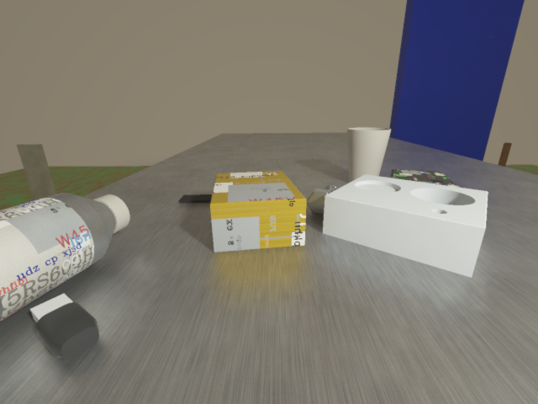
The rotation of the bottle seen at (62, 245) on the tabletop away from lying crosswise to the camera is 75 degrees.
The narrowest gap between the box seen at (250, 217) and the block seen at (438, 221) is 2.2 centimeters.
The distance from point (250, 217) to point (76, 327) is 11.9 centimeters.
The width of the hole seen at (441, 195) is 4.6 centimeters.
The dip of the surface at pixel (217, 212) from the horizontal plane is 90 degrees.
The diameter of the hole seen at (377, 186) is 4.1 centimeters.
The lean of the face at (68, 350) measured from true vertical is 0 degrees.
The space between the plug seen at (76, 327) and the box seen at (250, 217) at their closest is 8.8 centimeters.
